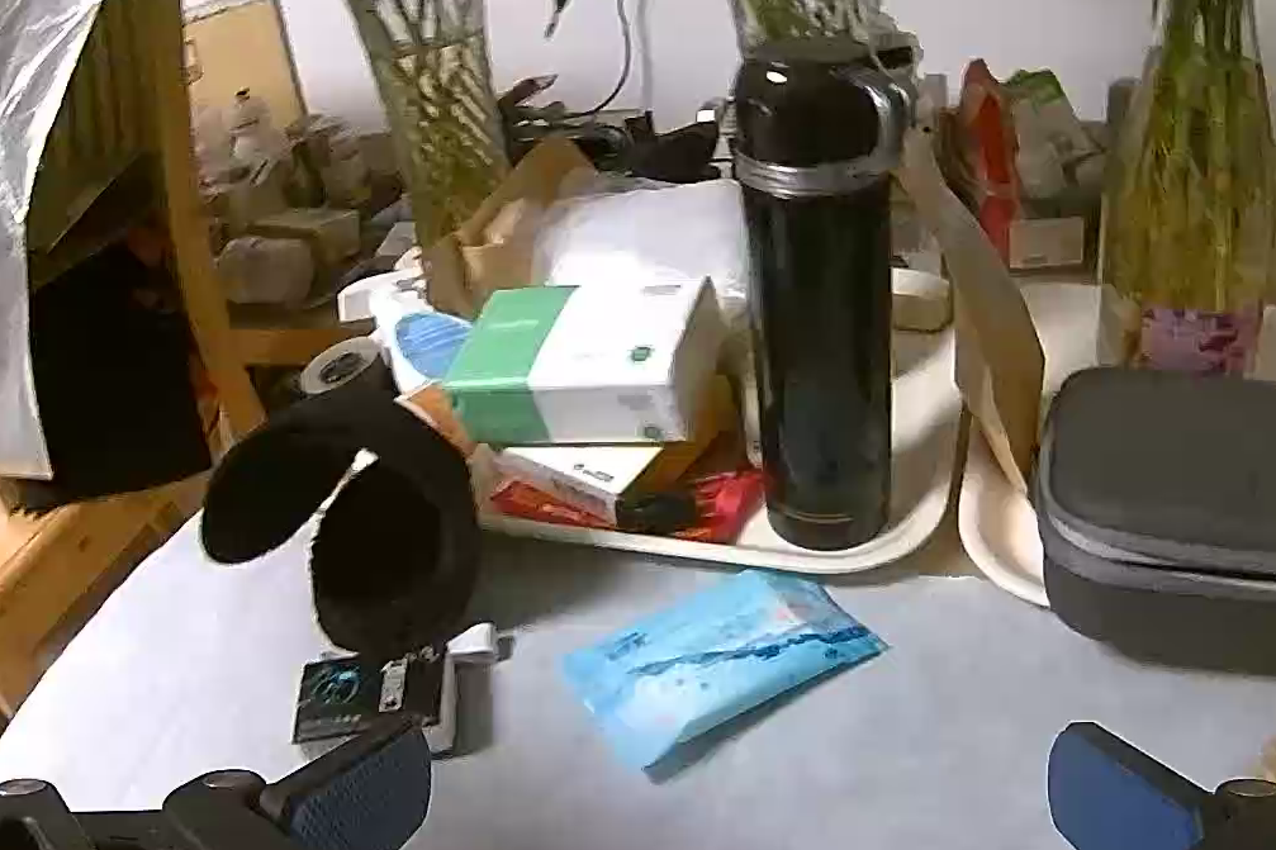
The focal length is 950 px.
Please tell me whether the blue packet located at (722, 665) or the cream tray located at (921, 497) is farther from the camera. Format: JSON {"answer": "cream tray"}
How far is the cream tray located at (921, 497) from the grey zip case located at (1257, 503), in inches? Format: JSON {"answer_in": 7.0}
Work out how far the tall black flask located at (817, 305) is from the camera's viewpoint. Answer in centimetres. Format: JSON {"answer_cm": 39.1}
